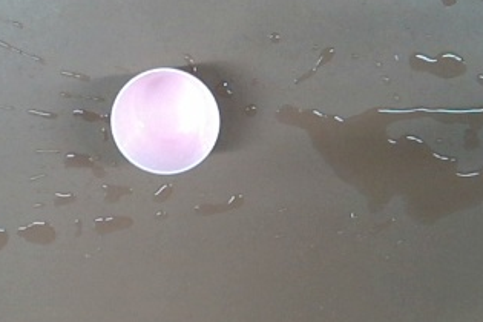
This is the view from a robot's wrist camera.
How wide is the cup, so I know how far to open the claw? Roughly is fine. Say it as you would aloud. Seventy-nine millimetres
